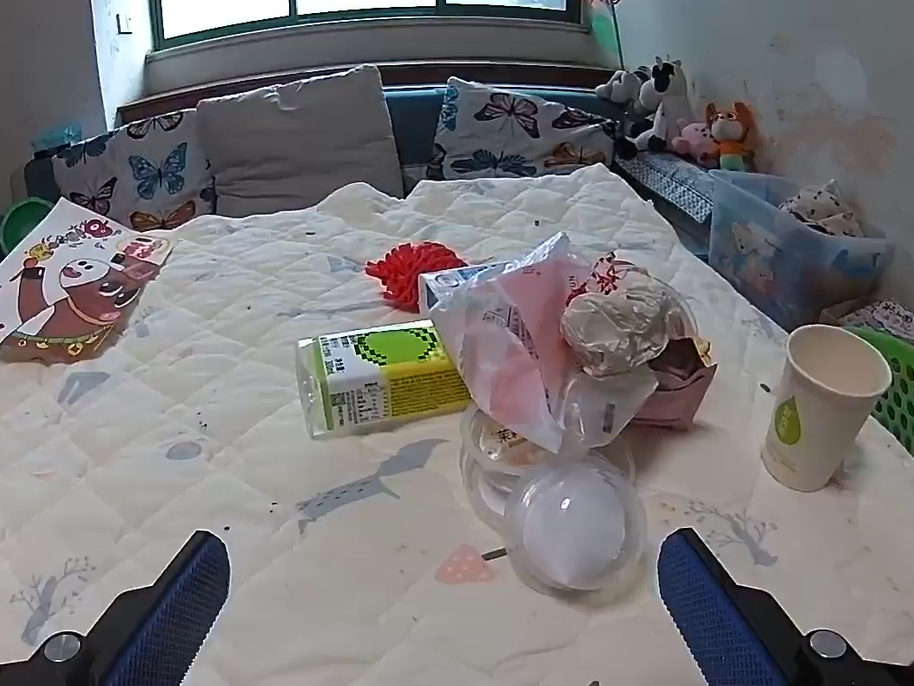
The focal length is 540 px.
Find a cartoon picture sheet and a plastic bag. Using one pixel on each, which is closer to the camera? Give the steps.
Cartoon picture sheet: pixel (76, 273), depth ≈ 47.2 cm
Plastic bag: pixel (501, 321), depth ≈ 25.6 cm
Compare the depths: 25.6 < 47.2
Closer: plastic bag
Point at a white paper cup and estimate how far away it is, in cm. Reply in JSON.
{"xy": [810, 438], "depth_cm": 24.4}
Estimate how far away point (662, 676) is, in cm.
19.2
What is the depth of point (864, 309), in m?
0.89
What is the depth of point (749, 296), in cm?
109.3
